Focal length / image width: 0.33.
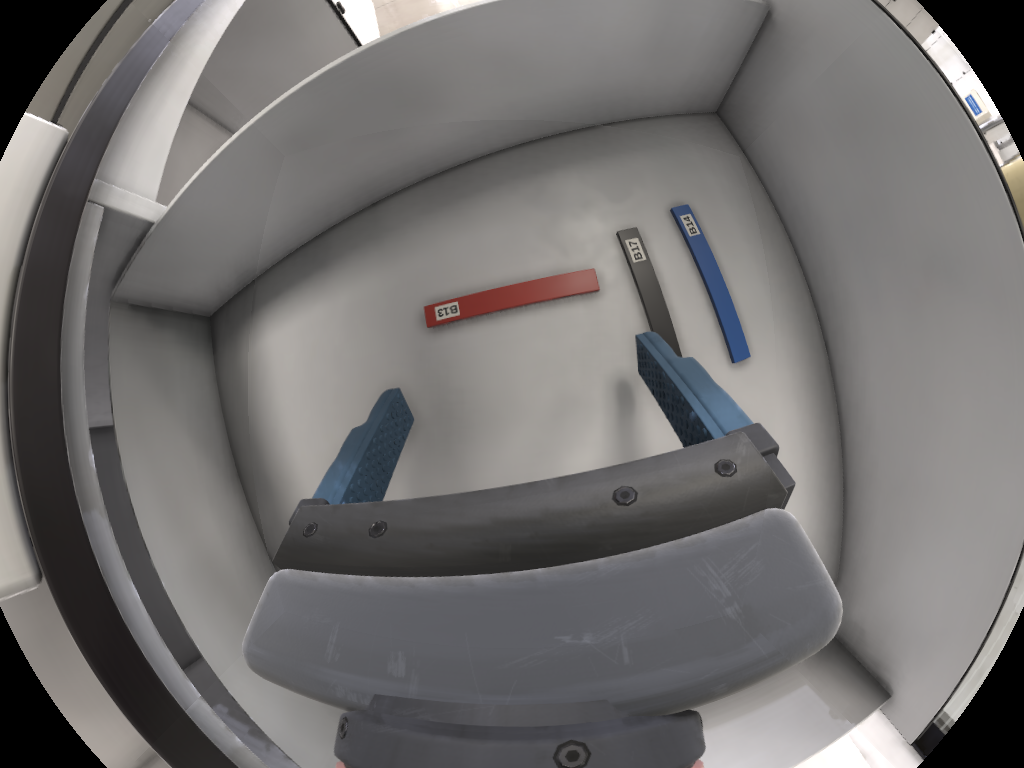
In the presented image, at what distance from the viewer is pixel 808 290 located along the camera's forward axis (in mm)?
159

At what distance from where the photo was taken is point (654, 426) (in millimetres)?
176

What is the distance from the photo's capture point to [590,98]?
0.15 meters

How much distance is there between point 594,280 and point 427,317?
9.7 cm

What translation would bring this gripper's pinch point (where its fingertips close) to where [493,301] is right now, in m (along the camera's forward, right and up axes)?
(0.030, -0.013, 0.044)

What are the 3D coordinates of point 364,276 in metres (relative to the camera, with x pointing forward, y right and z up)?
(0.197, -0.096, 0.070)

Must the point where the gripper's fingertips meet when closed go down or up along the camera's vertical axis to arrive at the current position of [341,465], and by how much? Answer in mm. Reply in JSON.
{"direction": "down", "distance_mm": 31}

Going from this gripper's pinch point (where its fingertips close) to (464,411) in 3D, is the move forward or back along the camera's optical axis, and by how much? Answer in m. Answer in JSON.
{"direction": "forward", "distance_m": 0.037}

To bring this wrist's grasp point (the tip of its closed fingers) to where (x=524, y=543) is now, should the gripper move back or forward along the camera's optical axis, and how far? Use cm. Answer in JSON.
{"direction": "back", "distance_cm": 9.9}

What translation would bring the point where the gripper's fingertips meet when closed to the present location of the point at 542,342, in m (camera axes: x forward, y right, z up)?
(0.030, 0.014, 0.021)

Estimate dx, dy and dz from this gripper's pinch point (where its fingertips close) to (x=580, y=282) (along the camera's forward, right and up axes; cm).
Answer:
(2.3, 3.5, 5.4)

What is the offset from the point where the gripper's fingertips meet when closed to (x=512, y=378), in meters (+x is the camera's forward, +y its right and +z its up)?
(0.033, -0.002, 0.001)

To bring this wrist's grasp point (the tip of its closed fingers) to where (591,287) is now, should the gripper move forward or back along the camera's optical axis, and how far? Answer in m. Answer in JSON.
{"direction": "forward", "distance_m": 0.023}

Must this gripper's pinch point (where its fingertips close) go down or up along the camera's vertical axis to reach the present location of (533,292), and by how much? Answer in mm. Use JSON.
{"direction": "up", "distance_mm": 48}

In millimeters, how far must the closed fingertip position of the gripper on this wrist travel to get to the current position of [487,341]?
44

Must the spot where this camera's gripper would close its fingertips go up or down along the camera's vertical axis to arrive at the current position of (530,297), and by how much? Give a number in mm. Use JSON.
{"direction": "up", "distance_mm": 45}

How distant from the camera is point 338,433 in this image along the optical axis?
0.20 m

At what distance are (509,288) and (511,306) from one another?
1.0 centimetres

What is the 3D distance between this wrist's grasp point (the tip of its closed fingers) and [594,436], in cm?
6.0

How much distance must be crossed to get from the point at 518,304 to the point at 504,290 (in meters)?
0.01
